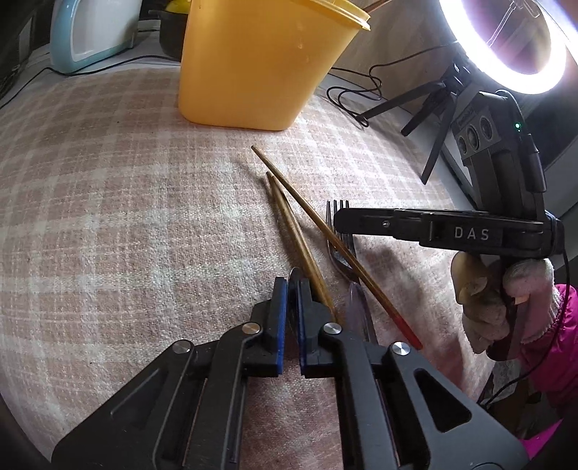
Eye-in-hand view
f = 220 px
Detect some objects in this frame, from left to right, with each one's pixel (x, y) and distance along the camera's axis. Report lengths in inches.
1. wooden chopstick: [311, 270], 5.6 in
2. metal fork: [358, 318], 5.6 in
3. black tripod: [443, 93], 9.3 in

